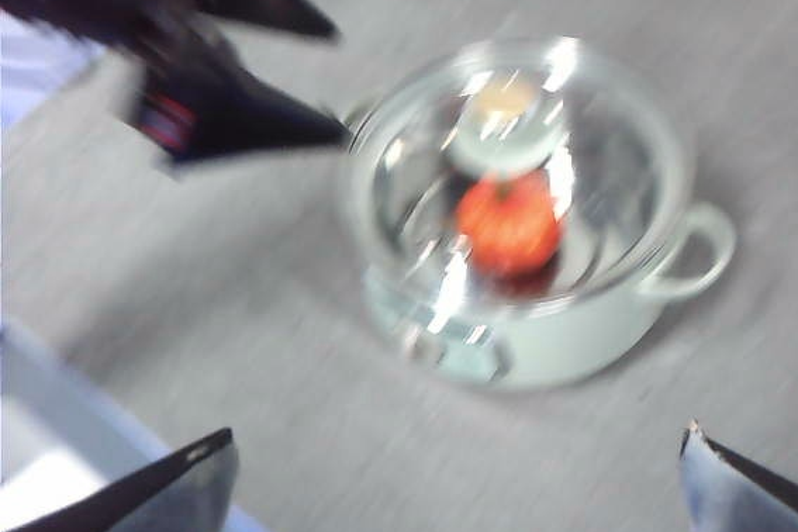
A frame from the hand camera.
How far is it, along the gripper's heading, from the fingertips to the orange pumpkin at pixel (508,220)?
Approximately 13.5 in.
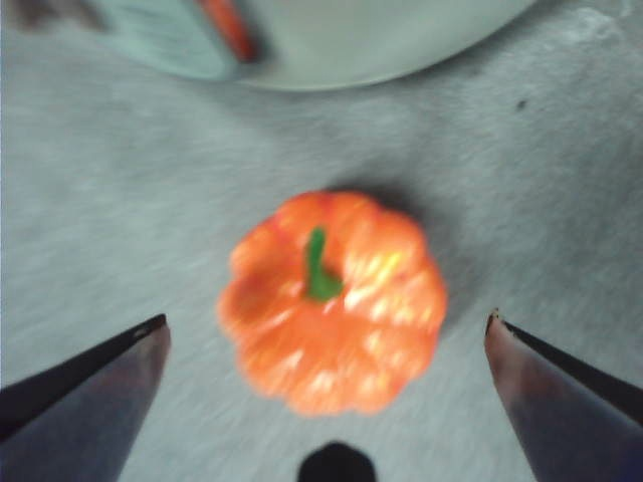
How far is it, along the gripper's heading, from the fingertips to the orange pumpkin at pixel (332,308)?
Approximately 0.7 in.
